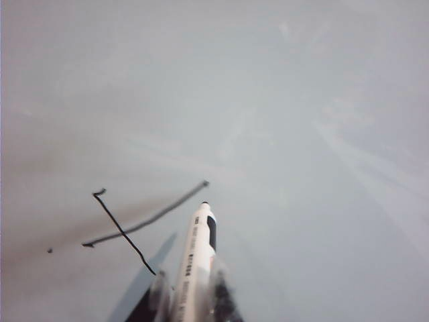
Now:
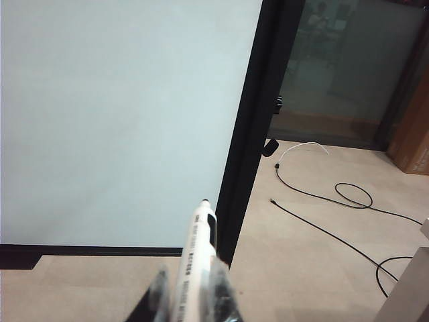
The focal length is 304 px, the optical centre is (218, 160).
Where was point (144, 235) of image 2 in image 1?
out of view
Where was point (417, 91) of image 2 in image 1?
out of view
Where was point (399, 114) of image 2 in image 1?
out of view
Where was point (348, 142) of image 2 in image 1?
out of view
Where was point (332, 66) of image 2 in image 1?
out of view
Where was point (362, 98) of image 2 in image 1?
out of view
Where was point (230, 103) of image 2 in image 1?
out of view
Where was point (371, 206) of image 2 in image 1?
out of view
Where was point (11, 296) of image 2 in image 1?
out of view
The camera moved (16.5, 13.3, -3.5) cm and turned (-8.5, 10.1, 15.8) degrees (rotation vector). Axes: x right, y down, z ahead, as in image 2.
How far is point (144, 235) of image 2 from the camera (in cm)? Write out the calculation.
Same point in image 1: out of view, so can't triangulate
Depth ≈ 39.7 cm
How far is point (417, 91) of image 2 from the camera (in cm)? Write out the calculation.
Same point in image 1: out of view, so can't triangulate
Depth ≈ 235.5 cm
